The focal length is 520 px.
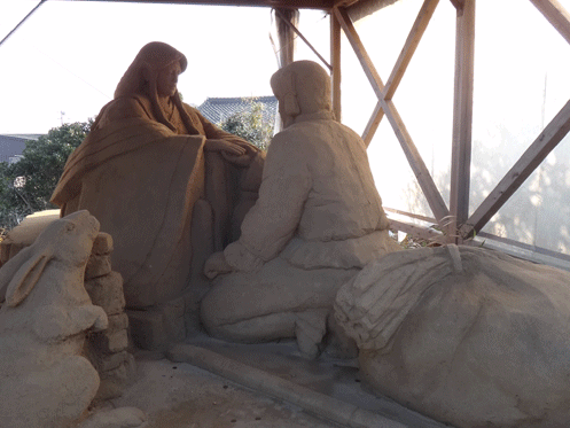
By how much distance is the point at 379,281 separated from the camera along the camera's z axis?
7.93ft

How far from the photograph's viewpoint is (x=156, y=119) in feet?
12.1

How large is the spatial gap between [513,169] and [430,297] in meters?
3.20

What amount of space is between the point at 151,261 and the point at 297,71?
1468 mm

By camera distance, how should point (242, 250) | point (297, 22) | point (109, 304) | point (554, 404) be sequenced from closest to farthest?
point (554, 404), point (109, 304), point (242, 250), point (297, 22)

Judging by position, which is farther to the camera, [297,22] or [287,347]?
[297,22]

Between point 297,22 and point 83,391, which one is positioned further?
point 297,22

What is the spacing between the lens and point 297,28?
25.2ft

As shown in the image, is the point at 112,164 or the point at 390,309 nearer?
the point at 390,309

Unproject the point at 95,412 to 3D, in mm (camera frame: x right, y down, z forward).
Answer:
(-880, 923, 2374)

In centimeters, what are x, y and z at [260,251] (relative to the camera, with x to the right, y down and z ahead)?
(-14, 23, 308)

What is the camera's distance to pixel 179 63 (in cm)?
378

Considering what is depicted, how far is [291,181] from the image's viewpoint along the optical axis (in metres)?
3.01

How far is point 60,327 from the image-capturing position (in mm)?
2174

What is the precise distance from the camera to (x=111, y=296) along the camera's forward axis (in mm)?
2655

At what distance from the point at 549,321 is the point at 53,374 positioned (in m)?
2.05

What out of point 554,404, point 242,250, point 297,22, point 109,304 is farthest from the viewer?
point 297,22

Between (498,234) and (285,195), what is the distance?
3.35 m

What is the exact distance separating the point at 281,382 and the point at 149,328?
92 centimetres

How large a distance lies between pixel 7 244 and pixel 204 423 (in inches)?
73.4

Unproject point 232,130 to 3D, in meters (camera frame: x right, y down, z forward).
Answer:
(-1.05, -1.66, 10.20)

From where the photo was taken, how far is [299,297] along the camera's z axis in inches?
116

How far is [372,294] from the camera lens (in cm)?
239
